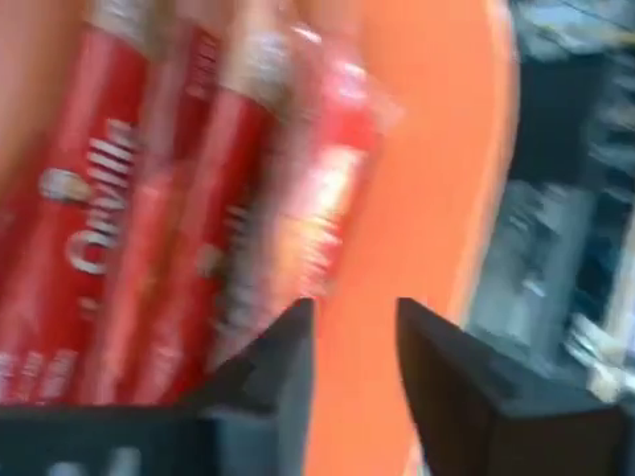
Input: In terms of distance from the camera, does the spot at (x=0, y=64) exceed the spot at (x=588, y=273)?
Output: no
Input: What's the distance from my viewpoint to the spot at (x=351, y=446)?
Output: about 0.206 m
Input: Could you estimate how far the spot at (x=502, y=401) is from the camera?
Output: about 0.059 m
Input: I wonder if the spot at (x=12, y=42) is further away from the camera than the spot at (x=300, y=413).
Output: yes
